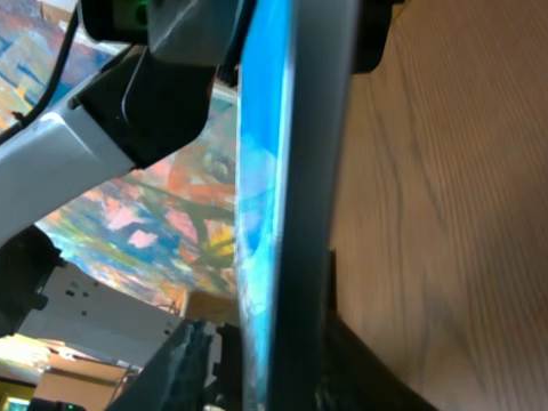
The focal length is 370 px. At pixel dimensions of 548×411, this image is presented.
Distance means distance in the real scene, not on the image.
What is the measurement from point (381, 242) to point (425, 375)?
0.166m

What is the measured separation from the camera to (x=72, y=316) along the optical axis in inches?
13.32

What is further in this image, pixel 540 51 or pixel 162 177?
pixel 162 177

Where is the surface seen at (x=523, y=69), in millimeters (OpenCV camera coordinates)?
(231, -127, 361)

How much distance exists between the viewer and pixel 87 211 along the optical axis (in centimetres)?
122.9

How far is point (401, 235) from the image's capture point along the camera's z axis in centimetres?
44.9

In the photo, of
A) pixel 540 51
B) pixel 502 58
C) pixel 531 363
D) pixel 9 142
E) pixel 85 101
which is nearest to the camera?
pixel 85 101

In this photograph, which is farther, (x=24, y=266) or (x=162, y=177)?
(x=162, y=177)

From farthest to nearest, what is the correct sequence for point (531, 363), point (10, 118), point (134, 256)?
point (134, 256) > point (10, 118) > point (531, 363)

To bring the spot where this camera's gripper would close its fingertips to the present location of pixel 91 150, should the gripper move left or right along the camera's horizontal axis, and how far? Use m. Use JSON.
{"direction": "left", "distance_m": 0.098}

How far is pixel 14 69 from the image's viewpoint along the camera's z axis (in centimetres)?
79.1

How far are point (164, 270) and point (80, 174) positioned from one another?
1.379 m

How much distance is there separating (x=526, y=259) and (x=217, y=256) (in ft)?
3.882

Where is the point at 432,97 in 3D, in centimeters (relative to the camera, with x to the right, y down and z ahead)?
(19.6, -13.5, 47.7)

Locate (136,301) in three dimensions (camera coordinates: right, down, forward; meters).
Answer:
(-0.148, 0.103, 0.385)

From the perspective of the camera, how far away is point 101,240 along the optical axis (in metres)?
1.378

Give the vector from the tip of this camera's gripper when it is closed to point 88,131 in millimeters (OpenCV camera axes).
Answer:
(-97, -76, 107)

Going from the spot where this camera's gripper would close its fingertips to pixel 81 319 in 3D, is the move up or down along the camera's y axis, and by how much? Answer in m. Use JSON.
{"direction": "down", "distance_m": 0.076}

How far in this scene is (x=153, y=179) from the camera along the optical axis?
3.508 feet

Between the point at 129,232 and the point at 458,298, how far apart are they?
119.1 cm

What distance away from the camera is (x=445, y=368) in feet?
1.101

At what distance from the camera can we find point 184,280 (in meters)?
1.587

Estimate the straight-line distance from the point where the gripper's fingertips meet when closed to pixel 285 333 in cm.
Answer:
3.9

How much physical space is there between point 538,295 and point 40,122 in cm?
35.7

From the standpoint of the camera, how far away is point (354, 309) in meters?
0.487

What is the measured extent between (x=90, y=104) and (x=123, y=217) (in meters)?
1.131

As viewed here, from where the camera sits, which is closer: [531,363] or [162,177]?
[531,363]
